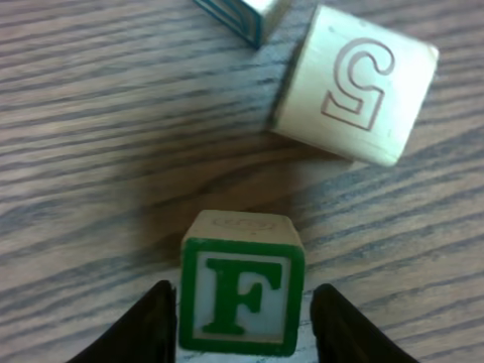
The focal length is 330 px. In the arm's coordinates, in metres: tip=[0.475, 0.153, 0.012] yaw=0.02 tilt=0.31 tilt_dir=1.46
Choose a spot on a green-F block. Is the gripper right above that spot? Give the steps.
Green-F block: at (241, 287)
Going straight down, the gripper lands at: (252, 300)
Offset right in the image ≈ -0.004 m
Offset up in the image ≈ 0.010 m
Image right, in the arm's axes = (cos(yaw), sin(yaw)) = (cos(0.02), sin(0.02)) = (1.000, 0.020)
Image up, in the arm's axes = (-sin(yaw), cos(yaw)) = (-0.020, 1.000)
Move = offset right * image right + offset up * image up = -0.004 * (1.000, 0.020) + 0.010 * (-0.020, 1.000) = (-0.004, 0.010) m
New position = tip + move = (0.475, 0.153) + (-0.004, 0.010) = (0.471, 0.163) m
Distance to move = sqrt((-0.004)^2 + 0.010^2) = 0.011 m
Lined up (within 0.02 m)? 0.011 < 0.02, so yes
